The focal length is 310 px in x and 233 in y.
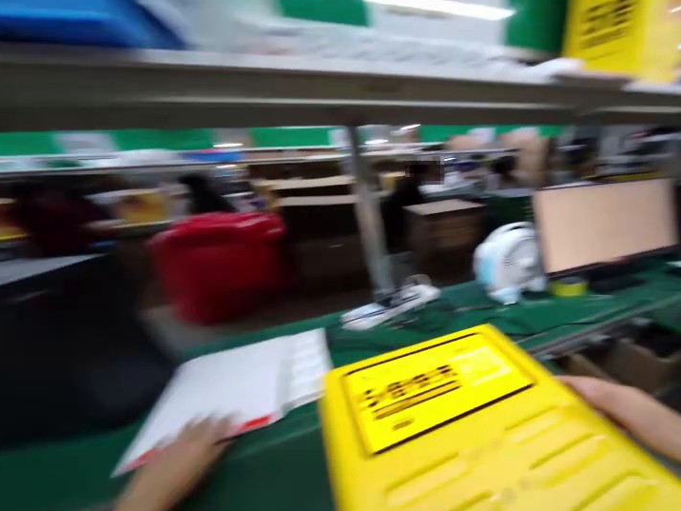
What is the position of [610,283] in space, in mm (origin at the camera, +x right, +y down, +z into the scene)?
(822, 110, 742)

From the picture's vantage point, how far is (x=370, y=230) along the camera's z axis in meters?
0.840

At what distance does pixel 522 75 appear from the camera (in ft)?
1.537

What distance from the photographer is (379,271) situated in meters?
0.906

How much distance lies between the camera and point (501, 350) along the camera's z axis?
1.071 feet

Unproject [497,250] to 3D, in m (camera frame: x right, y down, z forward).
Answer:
(0.395, -0.022, 0.720)

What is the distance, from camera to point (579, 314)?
62.9cm

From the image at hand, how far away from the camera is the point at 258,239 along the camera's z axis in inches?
93.40

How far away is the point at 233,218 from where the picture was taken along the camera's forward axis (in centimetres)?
238.9

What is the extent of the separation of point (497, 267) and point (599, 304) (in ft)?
1.059

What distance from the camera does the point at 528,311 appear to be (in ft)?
2.280

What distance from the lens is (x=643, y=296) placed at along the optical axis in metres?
0.616

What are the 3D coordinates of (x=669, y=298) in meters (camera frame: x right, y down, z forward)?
(0.855, 0.149, 0.572)
